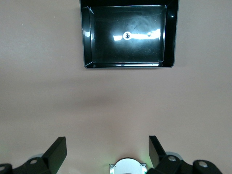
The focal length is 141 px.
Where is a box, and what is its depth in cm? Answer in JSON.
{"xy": [170, 36], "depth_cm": 52.3}
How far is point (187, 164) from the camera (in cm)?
10.5
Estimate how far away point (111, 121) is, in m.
0.669
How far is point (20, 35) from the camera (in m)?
0.586
